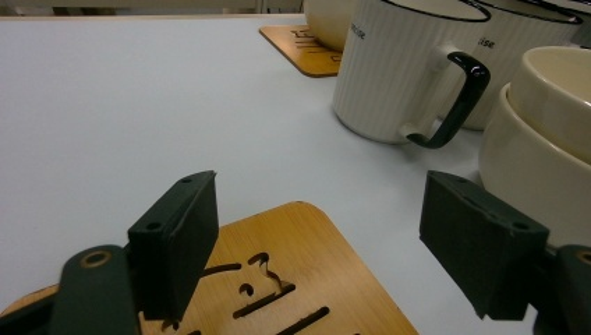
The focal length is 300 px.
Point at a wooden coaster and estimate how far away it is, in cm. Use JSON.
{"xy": [314, 59], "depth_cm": 33.5}
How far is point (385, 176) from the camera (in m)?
0.210
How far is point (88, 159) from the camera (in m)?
0.182
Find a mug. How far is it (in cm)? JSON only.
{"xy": [409, 35], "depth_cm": 18.1}
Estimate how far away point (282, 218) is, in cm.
16.0
